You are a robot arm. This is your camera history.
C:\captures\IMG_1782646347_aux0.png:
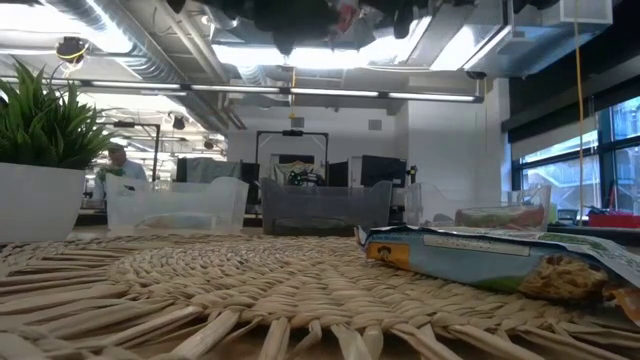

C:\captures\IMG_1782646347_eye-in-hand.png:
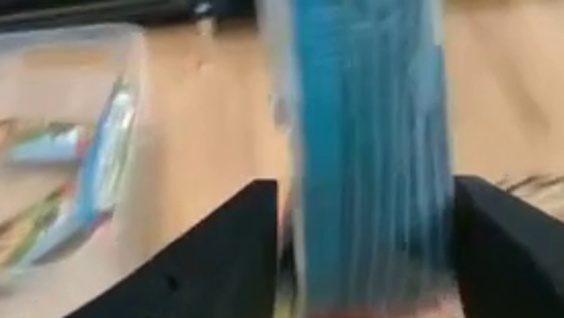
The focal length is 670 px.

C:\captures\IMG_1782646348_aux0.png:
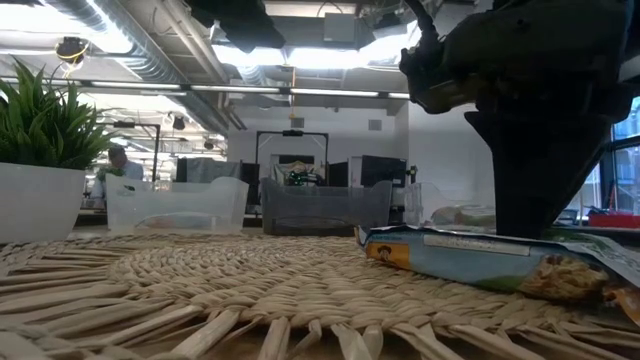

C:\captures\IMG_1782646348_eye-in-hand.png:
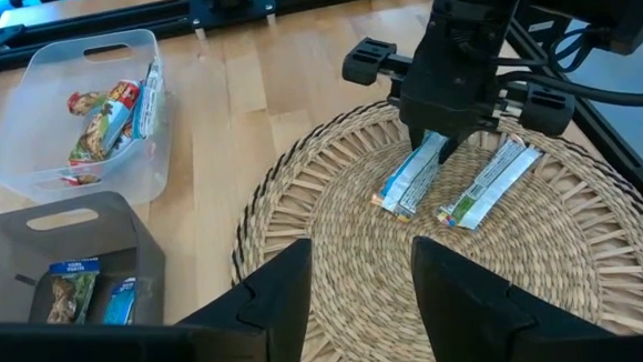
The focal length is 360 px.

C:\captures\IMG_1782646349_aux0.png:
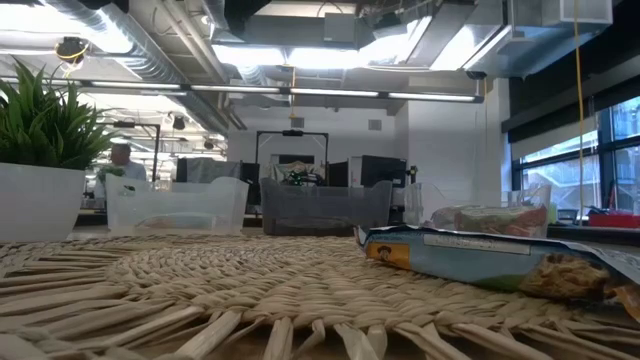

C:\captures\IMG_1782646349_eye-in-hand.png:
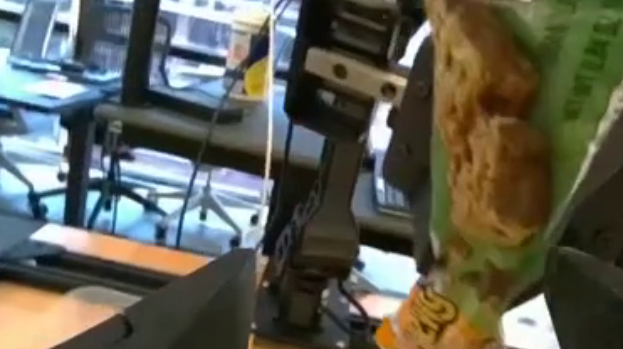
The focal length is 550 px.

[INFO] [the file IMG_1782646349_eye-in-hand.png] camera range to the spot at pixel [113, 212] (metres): 2.633
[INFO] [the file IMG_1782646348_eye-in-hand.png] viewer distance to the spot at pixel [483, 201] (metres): 0.319
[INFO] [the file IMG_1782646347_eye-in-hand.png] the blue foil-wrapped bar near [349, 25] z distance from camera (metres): 0.089
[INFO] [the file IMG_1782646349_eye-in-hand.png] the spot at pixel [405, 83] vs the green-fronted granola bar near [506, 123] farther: spot at pixel [405, 83]
